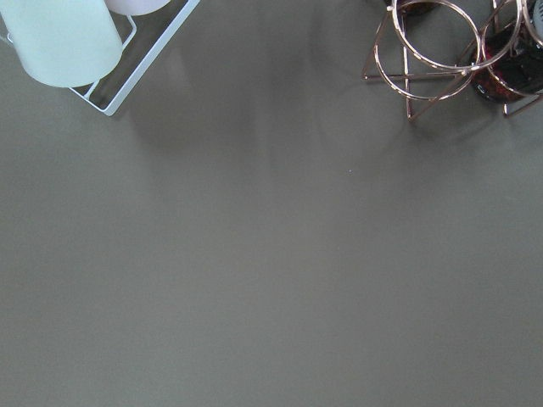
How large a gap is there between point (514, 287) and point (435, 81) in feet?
0.673

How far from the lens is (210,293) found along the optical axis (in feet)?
1.223

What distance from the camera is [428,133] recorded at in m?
0.376

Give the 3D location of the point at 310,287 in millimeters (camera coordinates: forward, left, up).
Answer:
(369, -36, -77)

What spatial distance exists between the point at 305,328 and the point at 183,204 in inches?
6.47

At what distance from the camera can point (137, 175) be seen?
1.265 ft

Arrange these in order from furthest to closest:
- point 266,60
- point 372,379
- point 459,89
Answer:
point 266,60 > point 372,379 > point 459,89

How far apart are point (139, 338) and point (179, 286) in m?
0.062

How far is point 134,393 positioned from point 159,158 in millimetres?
223

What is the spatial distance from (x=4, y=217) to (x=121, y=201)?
0.390 feet

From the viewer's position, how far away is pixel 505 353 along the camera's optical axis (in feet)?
1.167

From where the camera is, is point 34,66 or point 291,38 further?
point 291,38

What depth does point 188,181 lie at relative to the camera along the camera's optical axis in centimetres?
38.3

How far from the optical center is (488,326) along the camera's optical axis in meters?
0.359

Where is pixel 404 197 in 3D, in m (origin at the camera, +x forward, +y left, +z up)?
(0.372, -0.125, 0.008)

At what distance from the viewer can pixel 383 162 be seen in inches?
14.78

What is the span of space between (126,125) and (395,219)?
0.906 feet

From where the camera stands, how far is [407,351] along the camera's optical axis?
1.181 ft

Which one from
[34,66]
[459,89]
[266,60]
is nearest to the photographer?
[34,66]

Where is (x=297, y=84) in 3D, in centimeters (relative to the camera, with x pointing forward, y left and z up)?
(38.5, -2.5, 11.9)

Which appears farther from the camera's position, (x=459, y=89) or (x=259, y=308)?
(x=259, y=308)

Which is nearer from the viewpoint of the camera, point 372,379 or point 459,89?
point 459,89

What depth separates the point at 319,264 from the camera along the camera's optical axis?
0.370 meters
